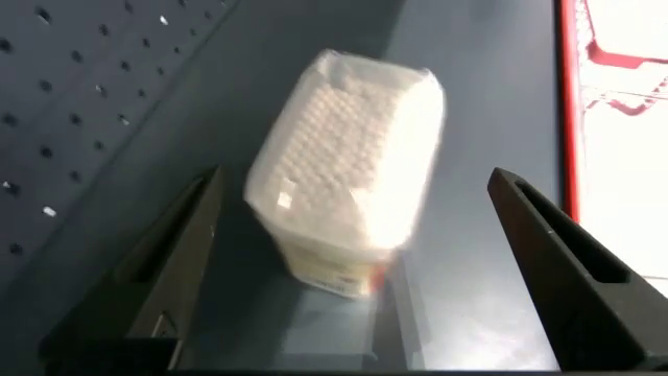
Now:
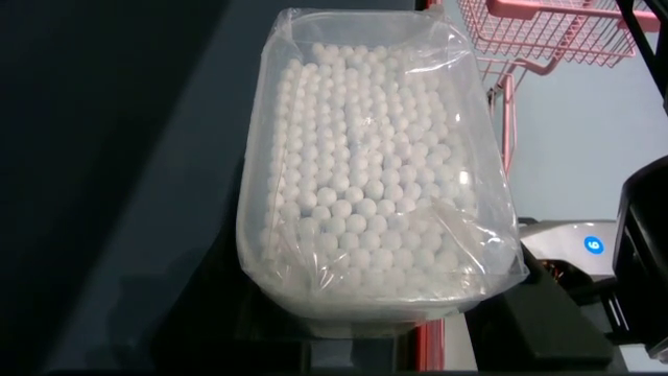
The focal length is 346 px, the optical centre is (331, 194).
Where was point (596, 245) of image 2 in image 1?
out of view
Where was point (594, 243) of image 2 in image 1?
out of view
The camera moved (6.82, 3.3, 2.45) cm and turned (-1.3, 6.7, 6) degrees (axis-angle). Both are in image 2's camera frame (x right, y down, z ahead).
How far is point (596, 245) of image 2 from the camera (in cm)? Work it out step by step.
Same point in image 1: out of view, so can't triangulate
Depth by eye ~ 86.8 cm
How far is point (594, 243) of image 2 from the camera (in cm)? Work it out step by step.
Same point in image 1: out of view, so can't triangulate
Depth by eye ~ 87.0 cm
